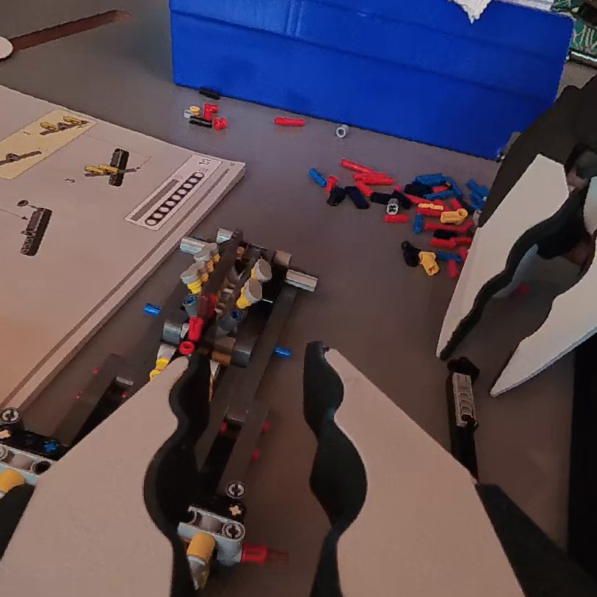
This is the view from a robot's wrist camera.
From the lens, the blue plastic bin near [321, 36] is about 472 millimeters away.
The vector from the spot at pixel [296, 341] to the blue plastic bin near [321, 36] has a length of 269 millimeters.
The spot at pixel [102, 537] and the spot at pixel [100, 106] sit about 427 millimeters from each other.
From where the picture was taken, the spot at pixel [7, 25] is about 540 millimeters away.
